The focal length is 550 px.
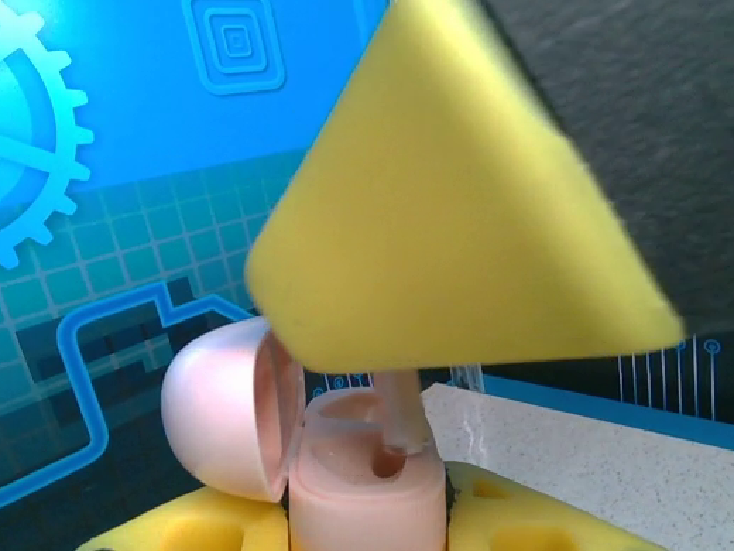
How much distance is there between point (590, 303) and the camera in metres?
0.04

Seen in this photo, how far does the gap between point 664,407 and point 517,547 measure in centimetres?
74.6

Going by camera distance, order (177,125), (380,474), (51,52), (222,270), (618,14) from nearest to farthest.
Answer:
(618,14), (380,474), (51,52), (177,125), (222,270)

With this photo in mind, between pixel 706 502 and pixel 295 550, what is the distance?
59.5 centimetres

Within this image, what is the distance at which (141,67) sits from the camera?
0.57m

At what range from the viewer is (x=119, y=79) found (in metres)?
0.56

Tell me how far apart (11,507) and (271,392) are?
569 mm

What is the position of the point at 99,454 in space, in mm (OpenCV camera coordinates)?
(-273, 182, 550)

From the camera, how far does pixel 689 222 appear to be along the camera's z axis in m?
0.04

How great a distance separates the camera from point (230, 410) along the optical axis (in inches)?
2.50

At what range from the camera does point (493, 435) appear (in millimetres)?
711

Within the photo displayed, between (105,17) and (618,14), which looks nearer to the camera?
(618,14)

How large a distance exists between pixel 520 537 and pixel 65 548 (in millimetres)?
609

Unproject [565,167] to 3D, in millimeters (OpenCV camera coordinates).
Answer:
(14, -8, 39)

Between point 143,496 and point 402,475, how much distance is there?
1.989ft

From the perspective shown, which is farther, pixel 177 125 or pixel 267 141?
pixel 267 141

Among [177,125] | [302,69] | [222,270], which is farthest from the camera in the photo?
[302,69]

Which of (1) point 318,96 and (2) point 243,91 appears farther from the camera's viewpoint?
(1) point 318,96

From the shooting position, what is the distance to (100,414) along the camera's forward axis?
1.806 feet

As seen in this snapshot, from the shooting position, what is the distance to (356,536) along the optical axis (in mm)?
63

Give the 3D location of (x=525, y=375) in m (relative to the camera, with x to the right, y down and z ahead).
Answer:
(0.248, 0.156, 0.854)

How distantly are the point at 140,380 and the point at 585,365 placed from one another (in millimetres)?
583

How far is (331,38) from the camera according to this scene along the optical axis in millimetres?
731
